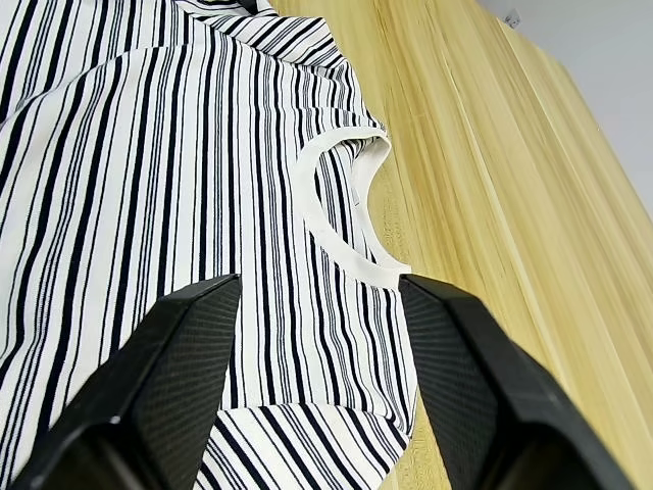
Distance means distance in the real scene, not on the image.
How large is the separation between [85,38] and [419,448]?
33.3 cm

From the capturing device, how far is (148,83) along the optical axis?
203mm

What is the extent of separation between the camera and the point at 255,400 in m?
0.158

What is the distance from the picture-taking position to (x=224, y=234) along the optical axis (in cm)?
18.7

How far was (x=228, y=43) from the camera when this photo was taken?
0.830ft

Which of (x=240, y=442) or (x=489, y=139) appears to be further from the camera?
(x=489, y=139)

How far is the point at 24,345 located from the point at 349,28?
409mm

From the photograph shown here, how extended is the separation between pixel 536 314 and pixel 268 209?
0.900 feet

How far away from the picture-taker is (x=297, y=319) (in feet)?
0.619

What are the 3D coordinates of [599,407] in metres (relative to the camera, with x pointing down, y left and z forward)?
(0.137, -0.259, 0.289)

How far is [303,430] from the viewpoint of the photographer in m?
0.163

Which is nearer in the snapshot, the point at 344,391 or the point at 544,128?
the point at 344,391

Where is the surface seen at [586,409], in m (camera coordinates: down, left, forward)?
(0.133, -0.236, 0.278)

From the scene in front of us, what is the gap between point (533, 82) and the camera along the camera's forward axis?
0.579m

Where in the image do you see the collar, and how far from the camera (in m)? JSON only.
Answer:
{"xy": [337, 219], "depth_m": 0.235}

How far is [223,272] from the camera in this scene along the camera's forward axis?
177 millimetres

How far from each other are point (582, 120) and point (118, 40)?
82.0 cm

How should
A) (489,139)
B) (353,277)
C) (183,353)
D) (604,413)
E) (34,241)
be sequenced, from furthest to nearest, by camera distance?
(489,139)
(604,413)
(353,277)
(34,241)
(183,353)
